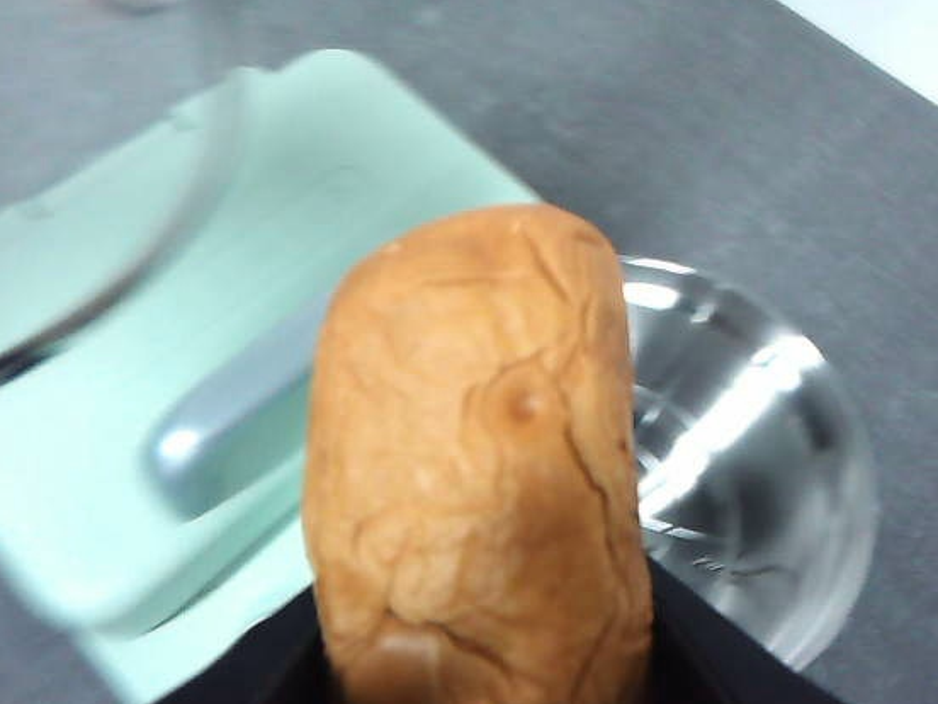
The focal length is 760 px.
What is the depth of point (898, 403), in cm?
41.5
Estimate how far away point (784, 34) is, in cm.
52.3
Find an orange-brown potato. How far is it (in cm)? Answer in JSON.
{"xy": [476, 521], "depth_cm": 8.7}
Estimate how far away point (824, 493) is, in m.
0.248
